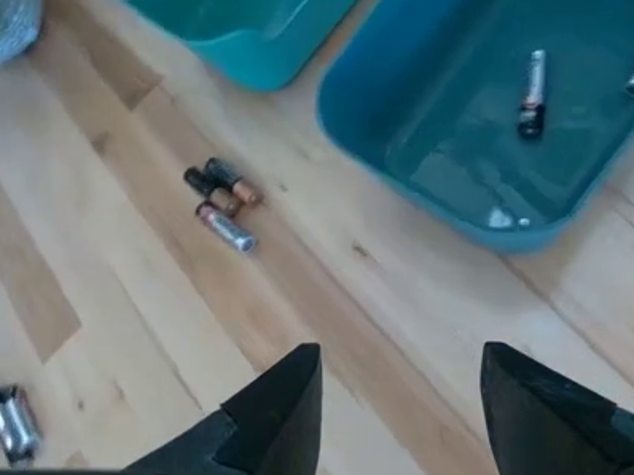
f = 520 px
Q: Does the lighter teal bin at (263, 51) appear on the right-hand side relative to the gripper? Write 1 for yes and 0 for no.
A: 0
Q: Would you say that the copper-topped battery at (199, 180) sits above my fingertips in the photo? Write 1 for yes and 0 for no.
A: 1.
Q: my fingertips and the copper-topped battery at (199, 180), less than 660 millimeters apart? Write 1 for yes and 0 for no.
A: 1
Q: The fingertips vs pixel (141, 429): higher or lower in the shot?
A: Higher.
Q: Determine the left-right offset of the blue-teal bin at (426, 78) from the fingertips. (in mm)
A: 38 millimeters to the right.
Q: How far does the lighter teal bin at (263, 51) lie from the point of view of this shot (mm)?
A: 325 millimeters.
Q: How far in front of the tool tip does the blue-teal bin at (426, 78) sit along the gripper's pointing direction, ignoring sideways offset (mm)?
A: 257 millimeters.
